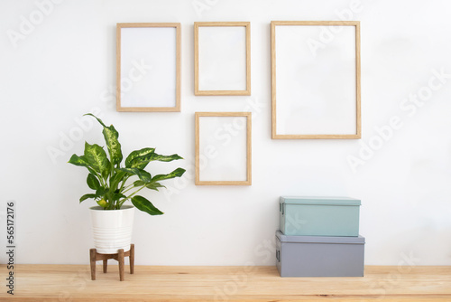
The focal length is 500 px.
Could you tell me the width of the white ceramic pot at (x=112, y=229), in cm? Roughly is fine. 16 centimetres
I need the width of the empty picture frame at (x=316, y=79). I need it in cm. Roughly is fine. 31 centimetres
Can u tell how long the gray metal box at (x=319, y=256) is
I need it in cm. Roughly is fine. 29 centimetres
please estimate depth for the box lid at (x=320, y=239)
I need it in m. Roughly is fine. 1.64 metres
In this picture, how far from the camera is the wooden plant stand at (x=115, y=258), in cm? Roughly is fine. 162 centimetres
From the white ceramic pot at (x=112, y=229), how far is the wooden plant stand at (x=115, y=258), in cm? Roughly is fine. 10 centimetres
